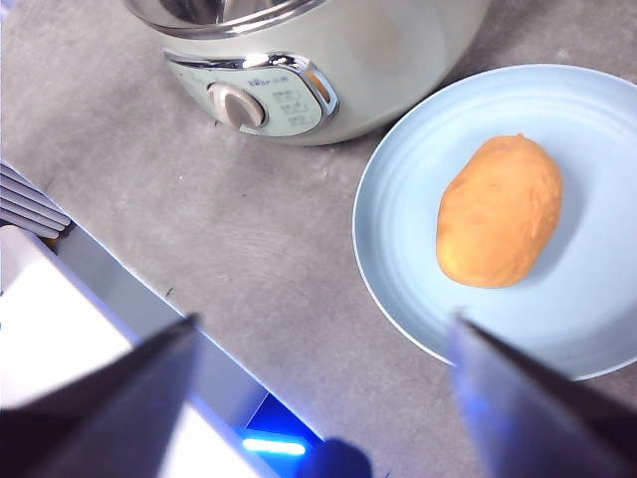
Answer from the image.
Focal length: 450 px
Check whether the potato lies right of the TCP.
1) No 2) Yes
Answer:
2)
Give the distance from the end effector fingertips to the light blue plate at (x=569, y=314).
1) 7.2 in 2) 14.2 in
Answer:
1)
In the approach direction, what's the distance between the fingertips and the potato?
1) 4.2 in 2) 2.0 in
Answer:
1)
